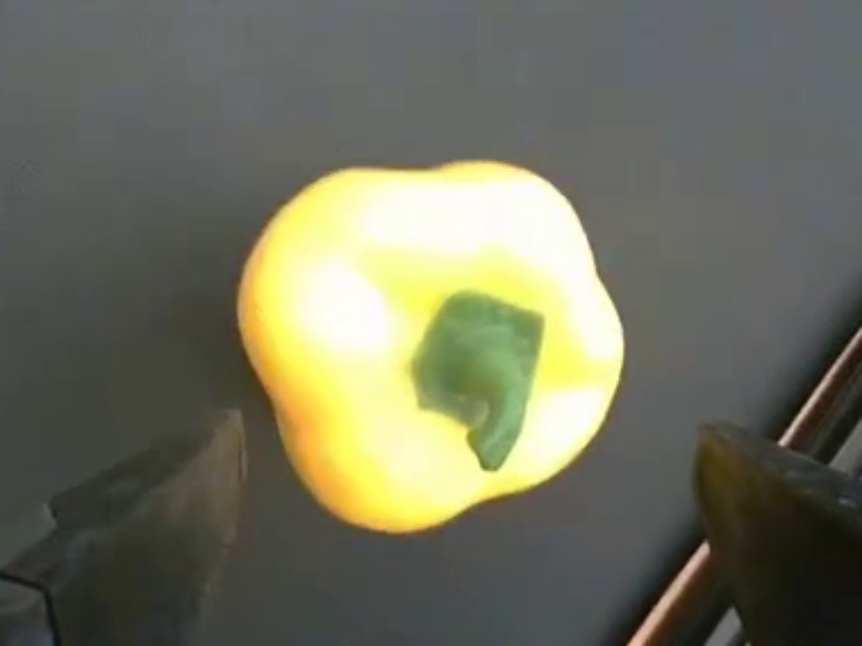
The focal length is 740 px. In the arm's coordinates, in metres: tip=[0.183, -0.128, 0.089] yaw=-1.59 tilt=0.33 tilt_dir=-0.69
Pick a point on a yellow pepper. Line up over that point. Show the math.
Yellow pepper: pixel (428, 342)
Where the gripper would land: (435, 405)
Gap right in the picture ≈ -0.001 m
Gap up in the picture ≈ 0.012 m
Picture right, in the arm's axes = (cos(yaw), sin(yaw)) = (cos(-1.59), sin(-1.59)) = (-0.019, -1.000)
Picture up, in the arm's axes = (-sin(yaw), cos(yaw)) = (1.000, -0.019)
Move = gap right × picture right + gap up × picture up = -0.001 × (-0.019, -1.000) + 0.012 × (1.000, -0.019) = (0.012, 0.001) m
Target = tip + move = (0.183, -0.128) + (0.012, 0.001) = (0.195, -0.127) m
Length of the move = √(0.012² + 0.001²) = 0.012 m
Lined up to begin with (within 0.02 m)? 0.012 < 0.02, so yes
